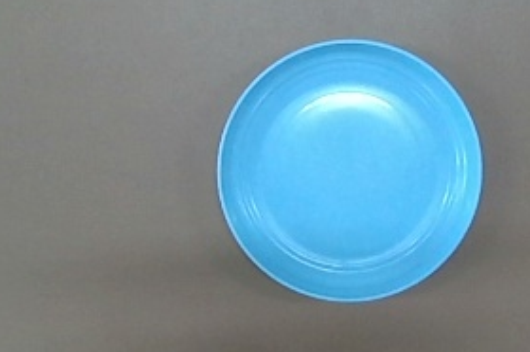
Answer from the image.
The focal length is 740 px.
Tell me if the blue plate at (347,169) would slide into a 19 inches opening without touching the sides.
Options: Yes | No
Yes

